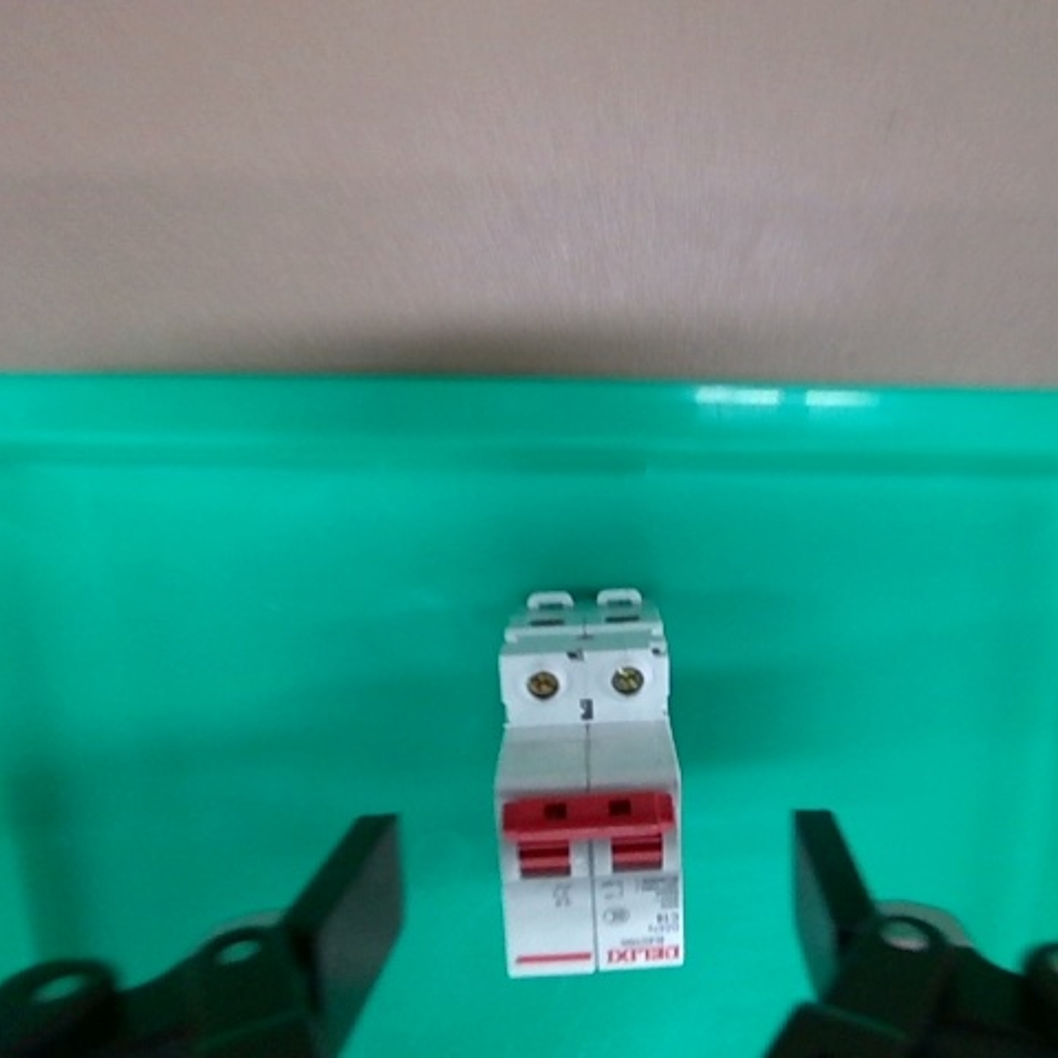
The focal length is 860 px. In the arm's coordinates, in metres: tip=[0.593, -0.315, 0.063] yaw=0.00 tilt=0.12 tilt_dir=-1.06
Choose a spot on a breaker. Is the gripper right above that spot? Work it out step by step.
Breaker: pixel (587, 812)
Spot straight below the gripper: (594, 842)
Error right in the image ≈ -0.001 m
Error up in the image ≈ 0.007 m
Image right, in the arm's axes = (cos(yaw), sin(yaw)) = (cos(0.00), sin(0.00)) = (1.000, 0.000)
Image up, in the arm's axes = (-sin(yaw), cos(yaw)) = (0.000, 1.000)
Move = error right × image right + error up × image up = -0.001 × (1.000, 0.000) + 0.007 × (0.000, 1.000) = (-0.001, 0.007) m
Goal = tip + move = (0.593, -0.315) + (-0.001, 0.007) = (0.592, -0.308) m
Length of the move = √((-0.001)² + 0.007²) = 0.007 m
Lined up (within 0.02 m)? 0.007 < 0.02, so yes
